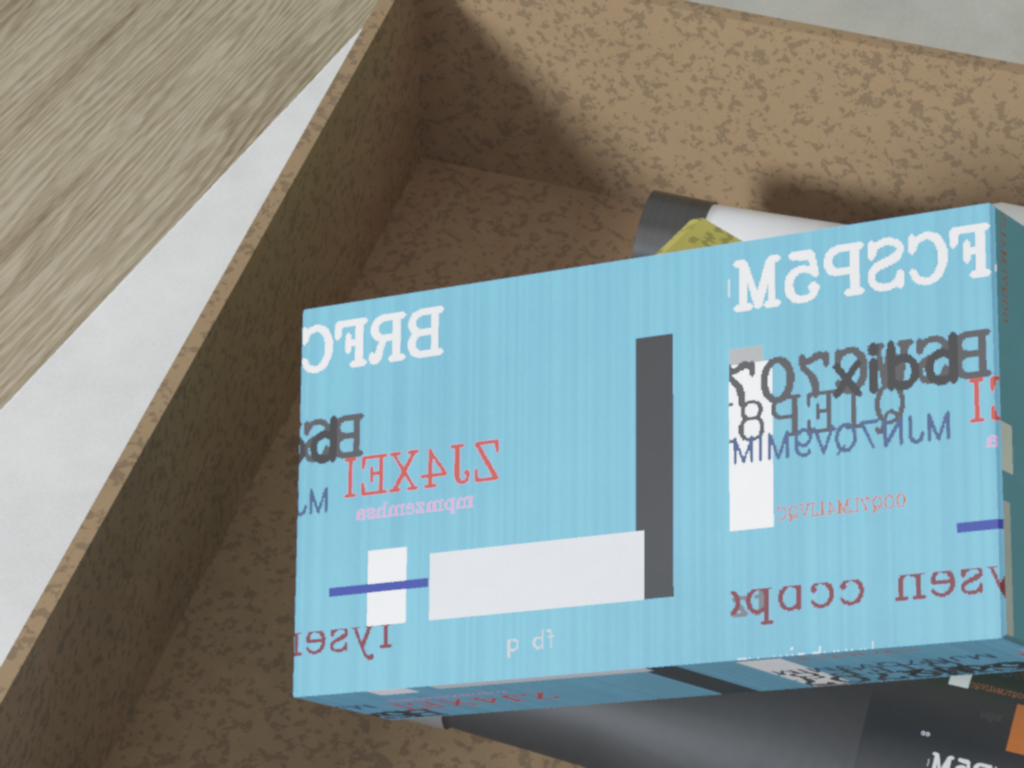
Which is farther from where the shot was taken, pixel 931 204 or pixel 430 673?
pixel 931 204

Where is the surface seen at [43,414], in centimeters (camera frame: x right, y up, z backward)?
(-12.8, -0.8, -88.8)

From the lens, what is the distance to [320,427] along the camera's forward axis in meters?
0.72

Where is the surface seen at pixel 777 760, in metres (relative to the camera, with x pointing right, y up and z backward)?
(0.060, -0.085, -0.731)

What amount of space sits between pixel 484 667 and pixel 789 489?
0.08 metres

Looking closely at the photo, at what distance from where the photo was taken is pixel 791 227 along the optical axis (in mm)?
872

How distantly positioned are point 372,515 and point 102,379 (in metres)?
0.21

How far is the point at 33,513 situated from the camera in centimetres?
86.0

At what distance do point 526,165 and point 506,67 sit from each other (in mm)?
35

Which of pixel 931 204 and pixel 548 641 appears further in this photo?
pixel 931 204

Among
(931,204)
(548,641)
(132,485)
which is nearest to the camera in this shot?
(548,641)

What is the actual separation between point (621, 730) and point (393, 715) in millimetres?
54

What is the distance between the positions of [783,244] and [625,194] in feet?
0.92

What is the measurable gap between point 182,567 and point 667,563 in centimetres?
19.0

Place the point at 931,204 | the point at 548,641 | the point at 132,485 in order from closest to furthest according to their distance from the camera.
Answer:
the point at 548,641
the point at 132,485
the point at 931,204

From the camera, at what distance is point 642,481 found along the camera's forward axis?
0.68 meters

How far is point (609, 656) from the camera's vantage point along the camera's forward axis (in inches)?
26.47

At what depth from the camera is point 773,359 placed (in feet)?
2.19

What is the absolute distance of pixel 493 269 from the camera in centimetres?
92.7

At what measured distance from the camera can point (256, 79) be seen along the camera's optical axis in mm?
2373

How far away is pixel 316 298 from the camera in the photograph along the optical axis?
2.910 ft

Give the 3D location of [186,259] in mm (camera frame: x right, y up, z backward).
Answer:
(-93, 36, -934)
